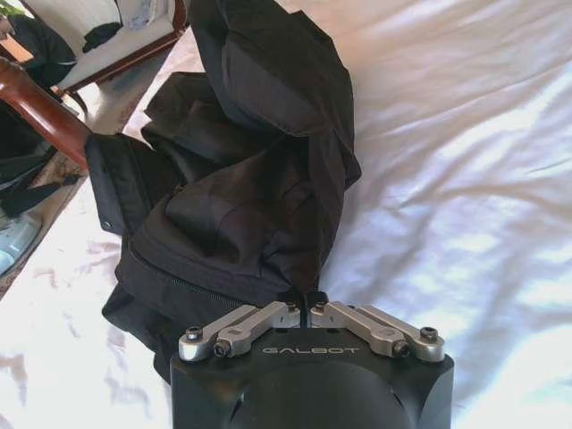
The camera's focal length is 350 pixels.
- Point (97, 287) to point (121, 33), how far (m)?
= 3.694
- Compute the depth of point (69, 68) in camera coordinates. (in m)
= 3.438
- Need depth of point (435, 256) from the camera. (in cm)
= 32.7
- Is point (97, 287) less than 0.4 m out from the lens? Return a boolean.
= False
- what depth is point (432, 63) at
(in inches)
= 18.8
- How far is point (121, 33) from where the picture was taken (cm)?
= 340.5
